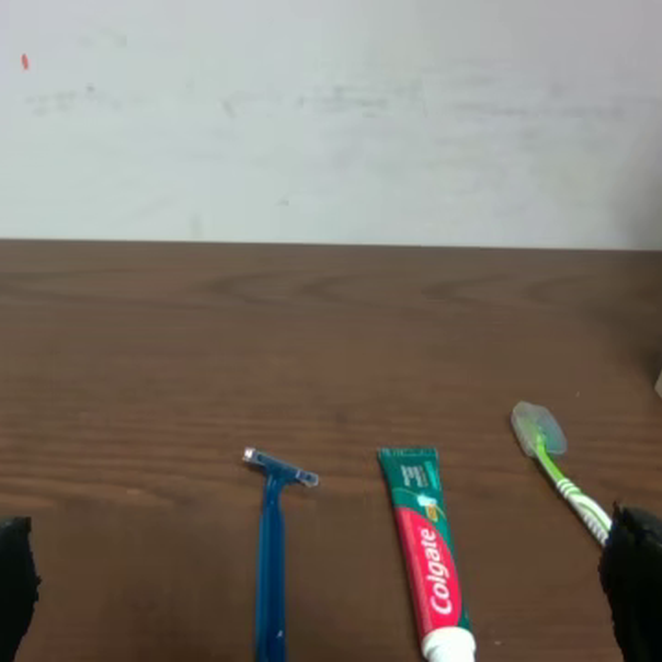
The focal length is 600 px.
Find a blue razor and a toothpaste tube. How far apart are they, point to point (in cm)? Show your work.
Blue razor: at (280, 471), depth ≈ 33.9 cm
Toothpaste tube: at (407, 462), depth ≈ 34.1 cm
Gap in the image plane ≈ 7.2 cm
Depth gap = 34.1 − 33.9 = 0.2 cm
Distance = √(gap in the image plane² + depth gap²) = √(7.2² + 0.2²) = 7.2 cm
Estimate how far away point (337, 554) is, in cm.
29.6
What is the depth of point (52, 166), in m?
0.569
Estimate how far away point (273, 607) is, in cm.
26.8
